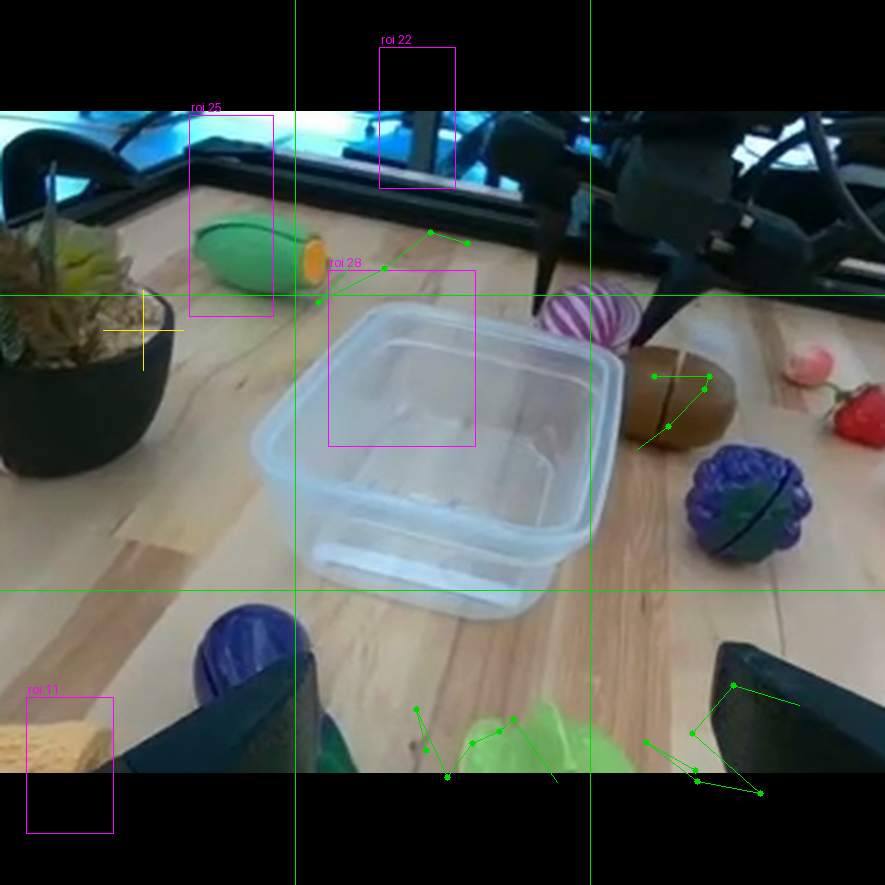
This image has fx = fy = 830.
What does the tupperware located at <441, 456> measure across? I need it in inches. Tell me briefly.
4.9 in wide.
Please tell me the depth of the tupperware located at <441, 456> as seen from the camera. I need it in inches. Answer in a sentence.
I'd estimate 15.5 in.
